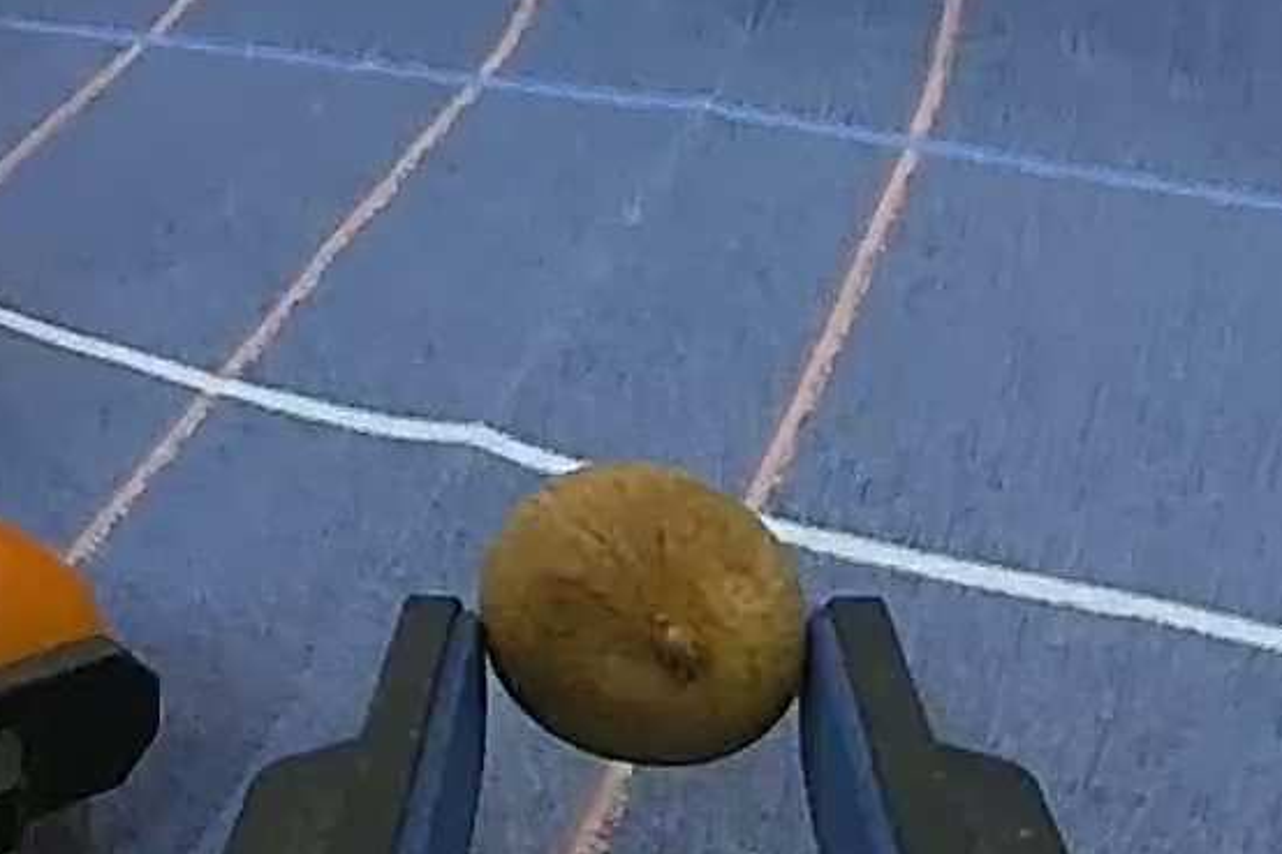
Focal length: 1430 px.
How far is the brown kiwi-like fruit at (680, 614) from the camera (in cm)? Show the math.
Real size: about 2.7 cm
Edge pixels: (480, 614), (801, 614)
Apparent size = 801 - 480 = 321 px
Distance = focal length * real size / apparent size = 1430 * 2.7 / 321 = 12.0 cm
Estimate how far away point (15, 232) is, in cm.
26.2
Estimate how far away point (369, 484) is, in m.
0.20
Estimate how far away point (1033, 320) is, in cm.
21.5
